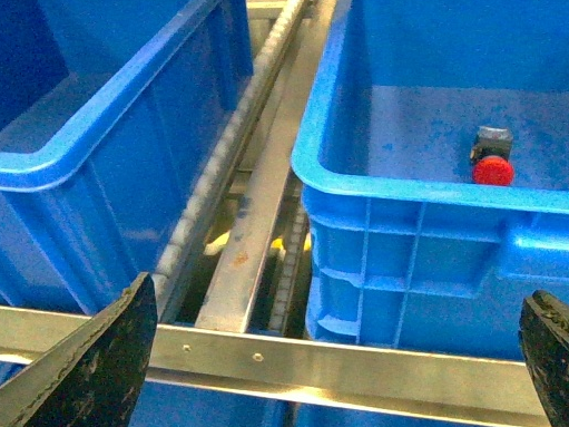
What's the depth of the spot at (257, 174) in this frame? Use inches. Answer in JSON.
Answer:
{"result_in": 19.1}
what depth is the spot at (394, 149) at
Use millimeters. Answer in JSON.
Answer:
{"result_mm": 522}
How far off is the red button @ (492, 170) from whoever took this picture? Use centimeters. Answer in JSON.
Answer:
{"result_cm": 43.7}
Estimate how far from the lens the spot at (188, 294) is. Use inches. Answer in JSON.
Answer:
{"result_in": 15.8}
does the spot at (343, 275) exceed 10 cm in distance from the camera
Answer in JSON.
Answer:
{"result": true}
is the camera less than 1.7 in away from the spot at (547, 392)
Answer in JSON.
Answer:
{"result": false}
